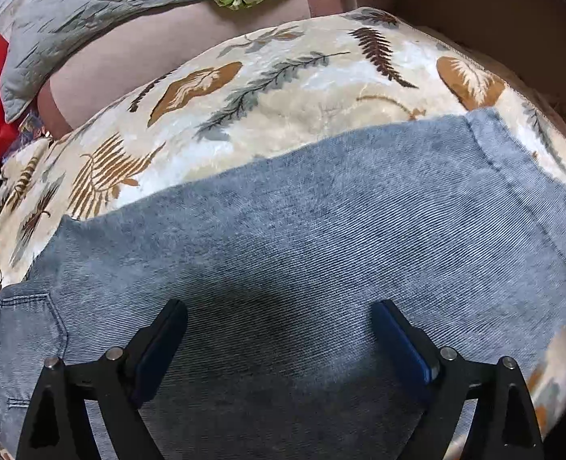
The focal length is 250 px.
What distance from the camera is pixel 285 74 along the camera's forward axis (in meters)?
0.239

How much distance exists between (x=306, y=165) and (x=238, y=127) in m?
0.095

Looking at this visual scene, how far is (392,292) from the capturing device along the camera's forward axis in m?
0.105

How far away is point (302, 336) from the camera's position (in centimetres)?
10.3

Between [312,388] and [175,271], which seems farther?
[175,271]

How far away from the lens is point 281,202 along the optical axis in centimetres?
13.0

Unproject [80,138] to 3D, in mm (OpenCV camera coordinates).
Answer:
(-360, -165, 307)

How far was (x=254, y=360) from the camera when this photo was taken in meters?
0.101

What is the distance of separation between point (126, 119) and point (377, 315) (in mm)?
385

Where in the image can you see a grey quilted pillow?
[77,21]

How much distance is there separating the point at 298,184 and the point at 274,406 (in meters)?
0.113

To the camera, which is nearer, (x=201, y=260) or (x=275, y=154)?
(x=201, y=260)

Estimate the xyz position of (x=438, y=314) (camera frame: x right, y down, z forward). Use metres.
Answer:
(0.074, 0.040, 0.096)

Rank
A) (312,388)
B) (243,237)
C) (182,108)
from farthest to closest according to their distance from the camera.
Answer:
(182,108)
(243,237)
(312,388)

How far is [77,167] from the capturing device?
0.830 ft

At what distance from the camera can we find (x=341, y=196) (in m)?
0.127

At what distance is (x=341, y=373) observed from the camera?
9.3cm

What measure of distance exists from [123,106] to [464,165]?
1.532ft

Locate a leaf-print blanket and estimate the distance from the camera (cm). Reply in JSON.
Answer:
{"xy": [279, 78], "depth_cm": 23.6}
